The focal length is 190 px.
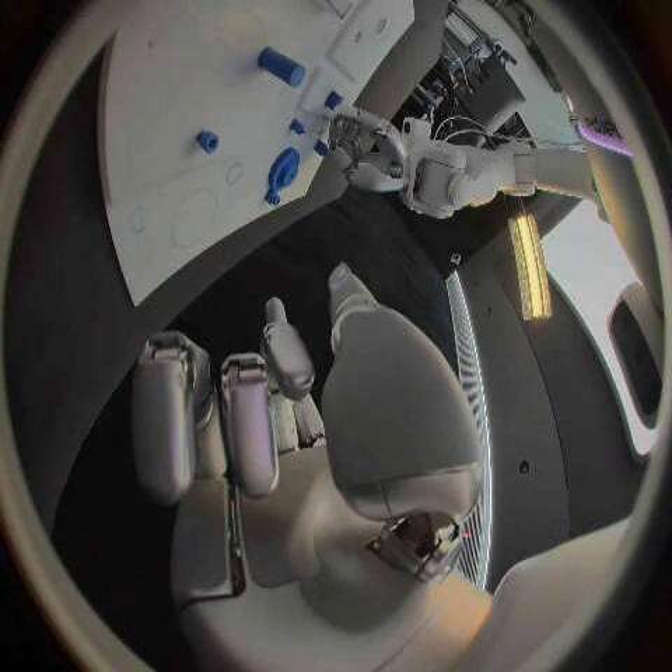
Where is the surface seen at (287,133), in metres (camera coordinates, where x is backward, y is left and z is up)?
(-0.196, 0.058, 0.219)

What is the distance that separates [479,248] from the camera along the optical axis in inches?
83.34

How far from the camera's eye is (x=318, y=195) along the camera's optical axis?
506 mm

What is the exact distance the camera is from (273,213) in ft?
1.144

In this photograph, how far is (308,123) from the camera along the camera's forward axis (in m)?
0.214

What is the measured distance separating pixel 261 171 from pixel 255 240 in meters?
0.158

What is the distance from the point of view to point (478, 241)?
6.848 feet

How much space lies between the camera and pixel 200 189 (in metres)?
0.143

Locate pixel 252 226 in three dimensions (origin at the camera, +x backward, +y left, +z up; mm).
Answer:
(-309, 143, 162)

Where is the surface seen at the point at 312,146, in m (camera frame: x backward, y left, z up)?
(-0.273, 0.031, 0.272)

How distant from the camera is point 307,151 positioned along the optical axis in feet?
0.891

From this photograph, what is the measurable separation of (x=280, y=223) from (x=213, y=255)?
8.29 inches

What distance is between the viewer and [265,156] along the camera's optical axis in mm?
195

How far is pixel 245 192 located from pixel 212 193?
0.065m

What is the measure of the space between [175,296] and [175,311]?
28mm

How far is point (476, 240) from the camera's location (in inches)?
82.08
